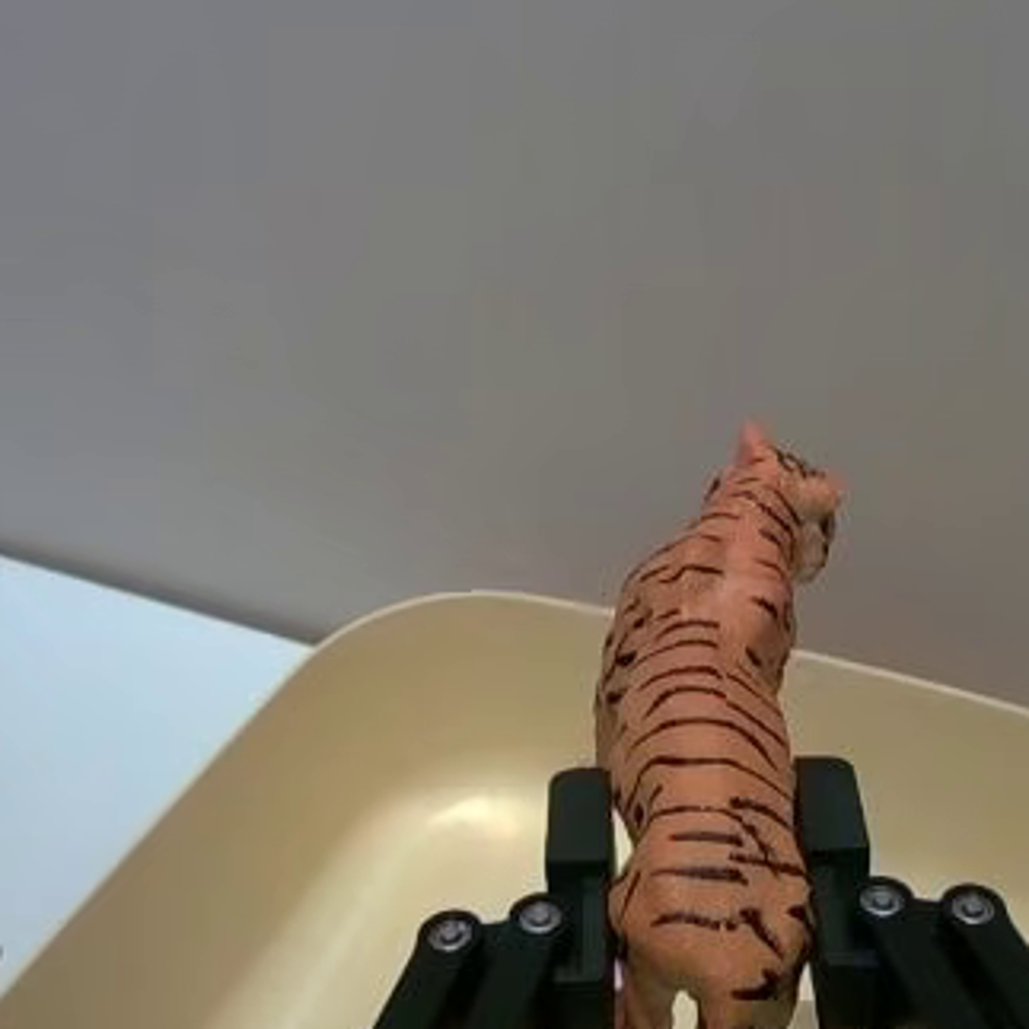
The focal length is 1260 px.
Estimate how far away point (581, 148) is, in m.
0.32
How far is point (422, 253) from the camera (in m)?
0.35
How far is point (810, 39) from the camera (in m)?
0.28
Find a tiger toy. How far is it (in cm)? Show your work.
Location: (692, 734)
Endpoints: (596, 736), (787, 750)
Apparent size = √((787 - 596)² + (750 - 736)²) = 192 px
Actual size ≈ 2.6 cm
Distance = focal length × actual size / apparent size = 1260 × 2.6 / 192 = 17.1 cm
